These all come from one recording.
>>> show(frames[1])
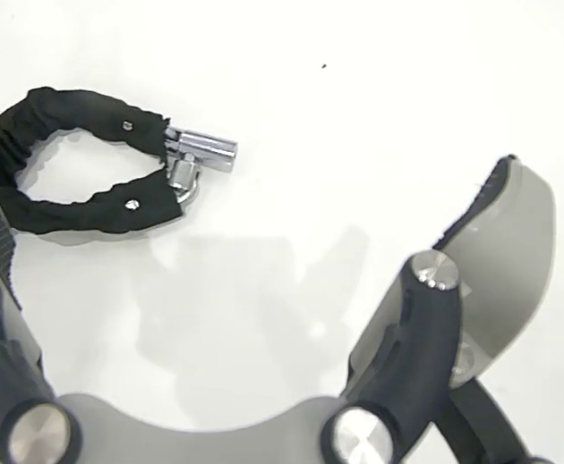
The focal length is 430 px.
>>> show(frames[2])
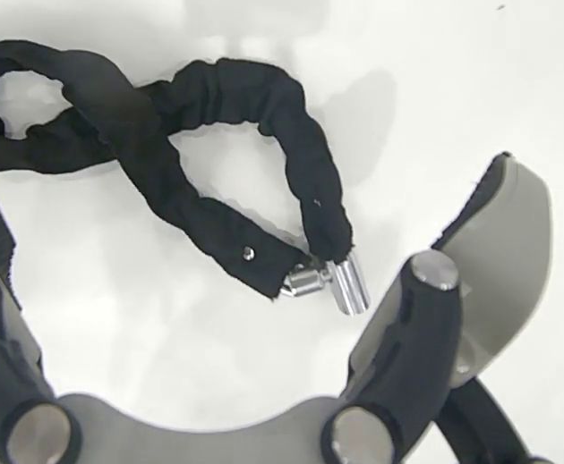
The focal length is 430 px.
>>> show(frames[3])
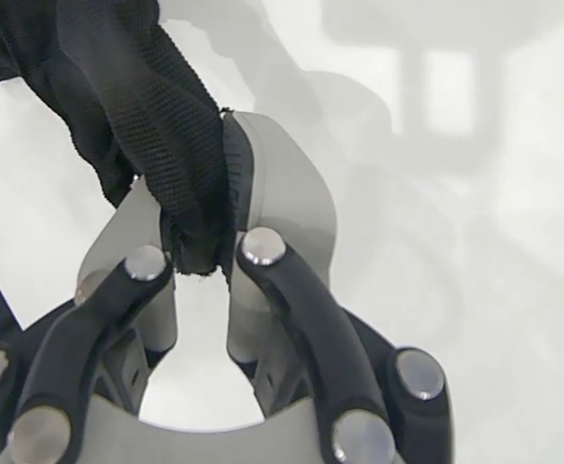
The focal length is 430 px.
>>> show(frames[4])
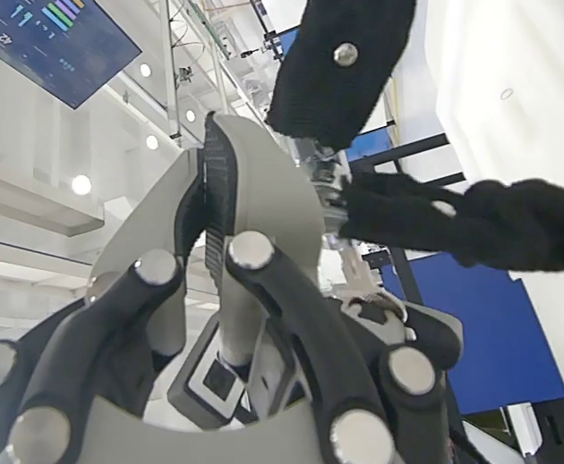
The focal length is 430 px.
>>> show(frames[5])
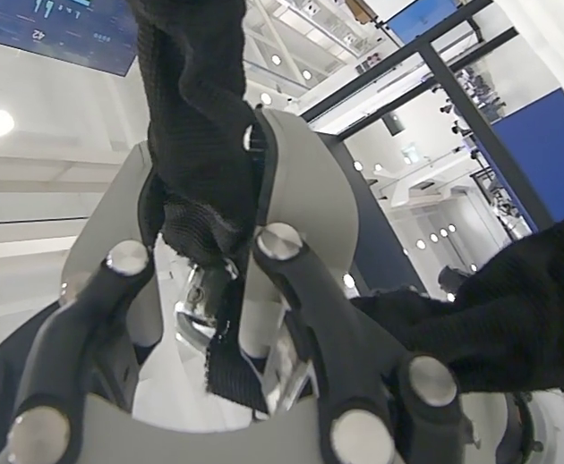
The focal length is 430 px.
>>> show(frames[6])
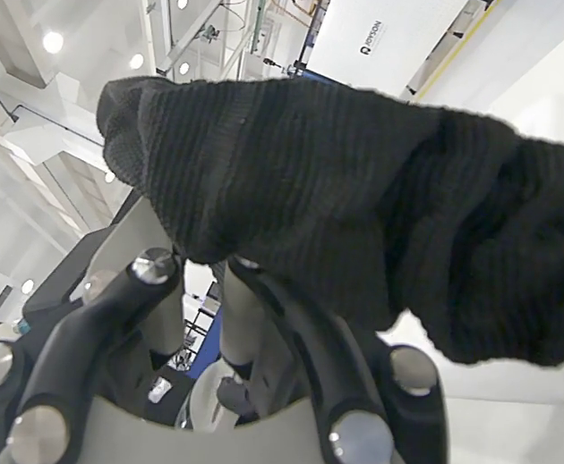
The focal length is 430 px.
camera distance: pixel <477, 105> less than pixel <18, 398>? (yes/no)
no

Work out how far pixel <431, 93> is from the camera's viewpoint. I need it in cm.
373.0

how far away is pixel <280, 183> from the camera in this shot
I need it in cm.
7.1

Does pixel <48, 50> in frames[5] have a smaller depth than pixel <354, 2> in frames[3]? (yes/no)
no

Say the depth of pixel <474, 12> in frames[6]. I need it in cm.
335.5

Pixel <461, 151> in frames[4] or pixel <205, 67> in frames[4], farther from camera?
pixel <205, 67> in frames[4]

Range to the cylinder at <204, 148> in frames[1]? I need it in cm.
25.2

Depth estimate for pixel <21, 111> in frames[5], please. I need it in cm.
366.8

